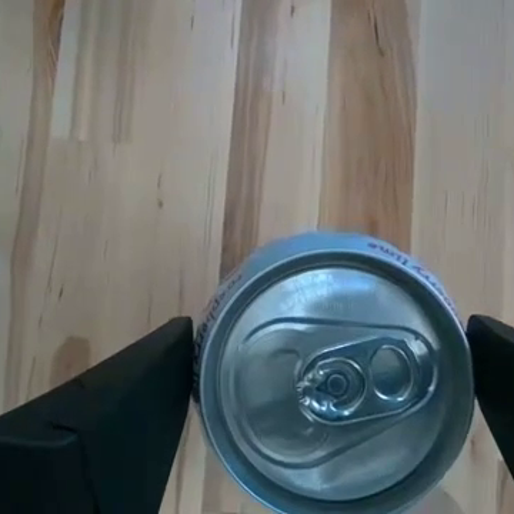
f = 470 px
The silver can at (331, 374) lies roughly 0.017 m from the fingertips.
